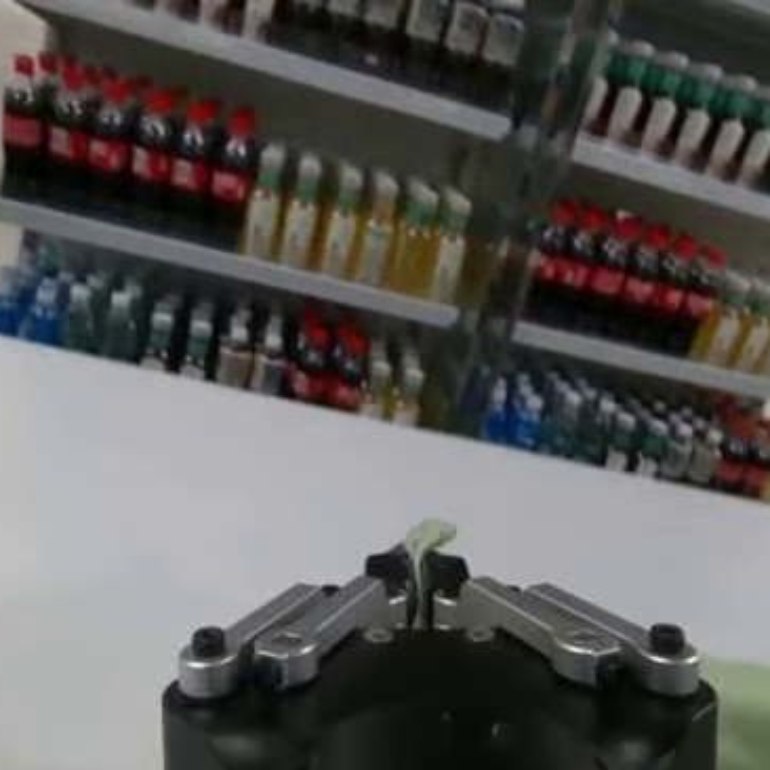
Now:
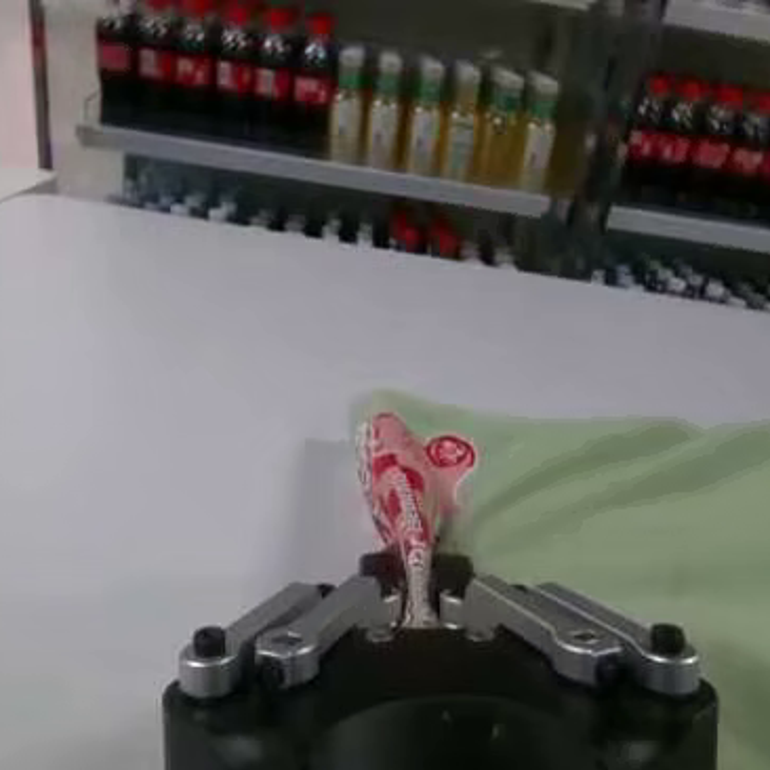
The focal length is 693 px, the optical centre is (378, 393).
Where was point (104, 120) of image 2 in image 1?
[4, 193]
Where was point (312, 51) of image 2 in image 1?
[233, 148]
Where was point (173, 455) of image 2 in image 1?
[63, 728]
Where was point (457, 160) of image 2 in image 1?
[371, 266]
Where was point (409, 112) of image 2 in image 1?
[325, 216]
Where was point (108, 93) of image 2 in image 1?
[12, 166]
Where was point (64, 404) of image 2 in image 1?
out of view
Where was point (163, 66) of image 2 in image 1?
[74, 146]
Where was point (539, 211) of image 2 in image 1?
[448, 321]
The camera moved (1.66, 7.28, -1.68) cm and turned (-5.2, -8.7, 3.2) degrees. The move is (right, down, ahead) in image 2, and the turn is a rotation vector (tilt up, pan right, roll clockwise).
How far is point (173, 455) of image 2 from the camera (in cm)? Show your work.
In image 1: (63, 728)
Lens distortion: small
Without the rotation = (63, 728) rotated by (5.2, 8.7, -3.2) degrees = (207, 651)
Shift in y = 651 - 455 = 196 px
Pixels from centre = 651 - 393 = 258 px
Depth = (focal length * move down - pixels from centre * move ahead) / shift = (693 * 7.28 - 258 * (-1.68)) / 196 = (5045.04 - (-433.44)) / 196 = 5478.48 / 196 = 28.0 cm
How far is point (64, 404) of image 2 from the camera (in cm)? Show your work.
In image 1: out of view, so can't triangulate
Depth by eye: about 29.4 cm
